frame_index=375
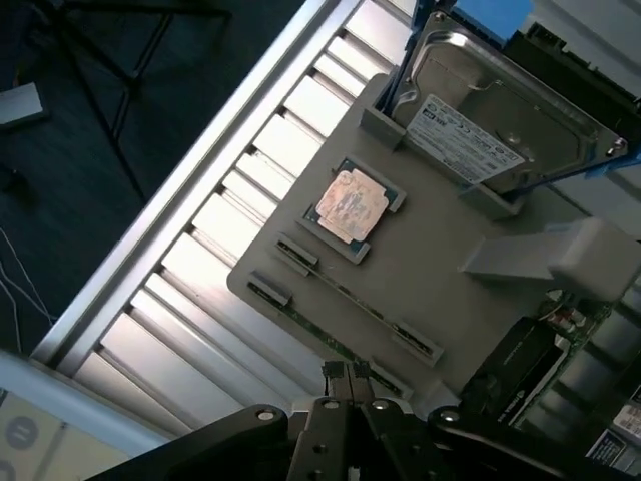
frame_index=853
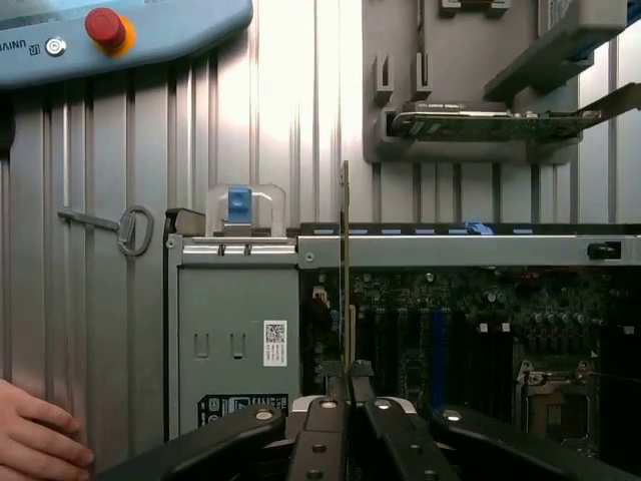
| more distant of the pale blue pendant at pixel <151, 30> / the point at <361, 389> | The pale blue pendant at pixel <151, 30> |
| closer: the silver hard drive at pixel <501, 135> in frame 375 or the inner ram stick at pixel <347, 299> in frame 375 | The silver hard drive |
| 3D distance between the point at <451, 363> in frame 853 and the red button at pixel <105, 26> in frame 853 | 418 millimeters |
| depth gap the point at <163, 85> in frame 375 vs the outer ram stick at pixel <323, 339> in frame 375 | 875 millimeters |
